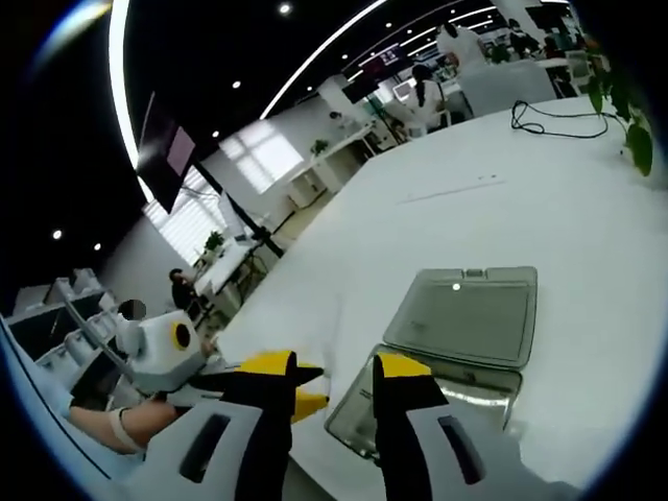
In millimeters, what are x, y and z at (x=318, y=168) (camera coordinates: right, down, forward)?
(-284, -1513, 3638)

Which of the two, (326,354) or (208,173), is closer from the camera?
(326,354)

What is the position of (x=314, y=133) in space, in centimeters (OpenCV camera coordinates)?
(-53.9, -322.4, 517.5)

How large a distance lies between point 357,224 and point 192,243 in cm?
440.4

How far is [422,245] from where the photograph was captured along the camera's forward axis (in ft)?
1.212

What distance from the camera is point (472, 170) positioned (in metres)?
0.427

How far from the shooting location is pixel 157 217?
3.405m

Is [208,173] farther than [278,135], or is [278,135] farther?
[278,135]

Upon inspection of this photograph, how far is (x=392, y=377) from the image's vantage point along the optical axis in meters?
0.081

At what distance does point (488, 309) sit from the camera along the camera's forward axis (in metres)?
0.185

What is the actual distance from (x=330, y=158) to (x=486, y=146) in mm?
3388

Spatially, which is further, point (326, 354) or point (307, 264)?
point (307, 264)

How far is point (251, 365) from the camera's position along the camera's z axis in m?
0.085

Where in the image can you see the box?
[459,387]

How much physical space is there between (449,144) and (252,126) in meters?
5.142

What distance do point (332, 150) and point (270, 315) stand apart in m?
3.467

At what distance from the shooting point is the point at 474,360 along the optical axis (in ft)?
0.489

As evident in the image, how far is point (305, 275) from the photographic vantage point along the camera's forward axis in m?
0.587
